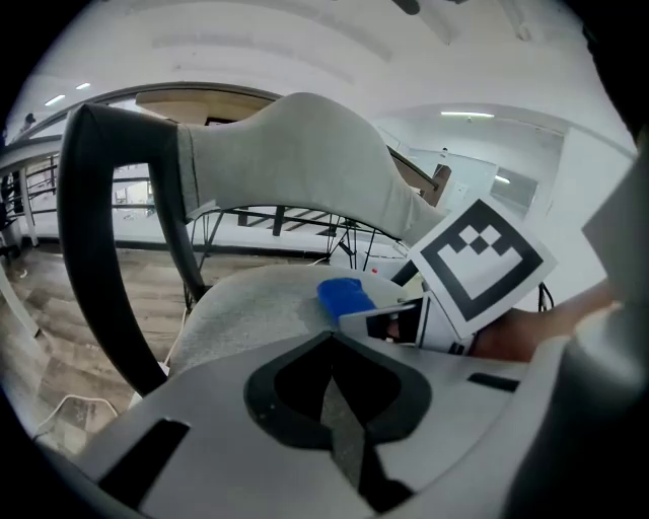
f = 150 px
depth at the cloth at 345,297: 19 cm
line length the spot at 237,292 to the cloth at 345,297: 15 cm
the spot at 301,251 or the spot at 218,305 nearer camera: the spot at 218,305
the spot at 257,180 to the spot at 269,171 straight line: 3 cm
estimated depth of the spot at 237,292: 19 cm
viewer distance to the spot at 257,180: 24 cm
